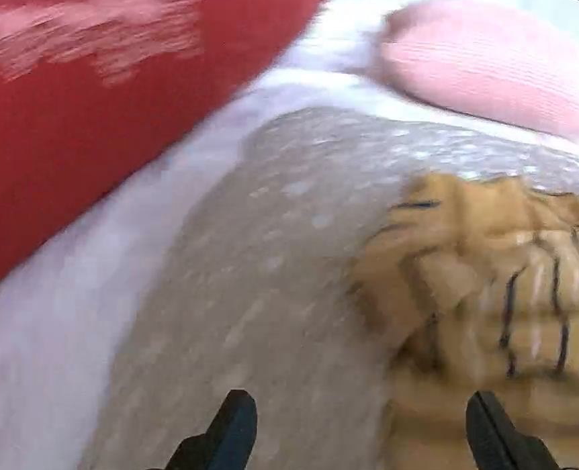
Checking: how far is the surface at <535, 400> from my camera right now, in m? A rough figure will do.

Approximately 0.21 m.

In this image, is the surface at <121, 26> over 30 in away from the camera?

no

